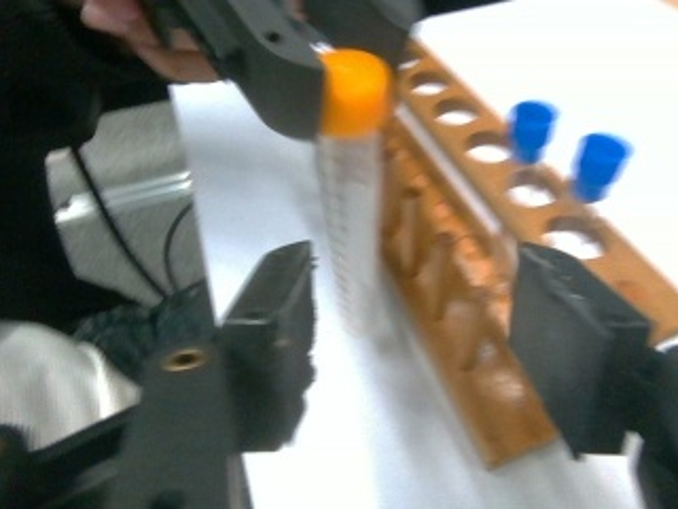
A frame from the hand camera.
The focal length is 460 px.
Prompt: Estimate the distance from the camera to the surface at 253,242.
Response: 294 millimetres

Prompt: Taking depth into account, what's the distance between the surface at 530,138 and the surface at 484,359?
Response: 106 millimetres

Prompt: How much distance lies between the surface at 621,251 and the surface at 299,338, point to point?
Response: 135 millimetres

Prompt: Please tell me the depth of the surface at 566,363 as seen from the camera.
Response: 77 millimetres

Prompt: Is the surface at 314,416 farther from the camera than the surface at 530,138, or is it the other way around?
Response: the surface at 314,416

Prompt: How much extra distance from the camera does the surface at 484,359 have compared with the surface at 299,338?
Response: 130 millimetres

